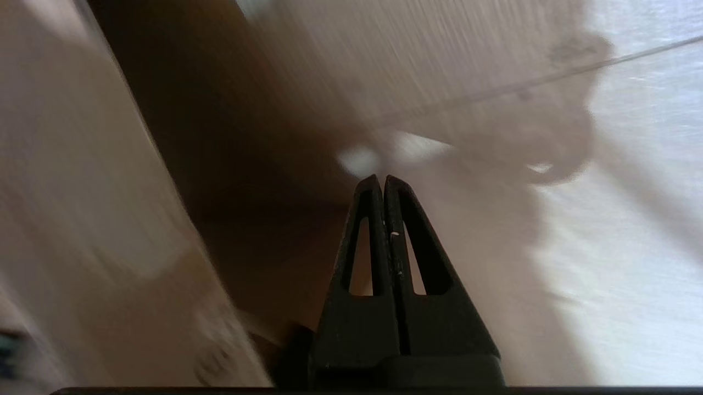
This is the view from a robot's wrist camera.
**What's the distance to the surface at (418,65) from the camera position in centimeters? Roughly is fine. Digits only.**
21

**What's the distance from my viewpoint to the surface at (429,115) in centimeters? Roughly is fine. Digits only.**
23

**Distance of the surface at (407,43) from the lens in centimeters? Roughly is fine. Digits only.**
21

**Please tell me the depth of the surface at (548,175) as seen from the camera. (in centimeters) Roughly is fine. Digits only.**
22

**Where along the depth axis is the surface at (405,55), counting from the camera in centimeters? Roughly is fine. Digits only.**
21

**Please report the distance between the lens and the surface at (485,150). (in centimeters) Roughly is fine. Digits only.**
23

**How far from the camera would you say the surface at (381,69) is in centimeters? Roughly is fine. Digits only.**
22

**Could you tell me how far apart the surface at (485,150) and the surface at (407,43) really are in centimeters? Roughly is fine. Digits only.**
8

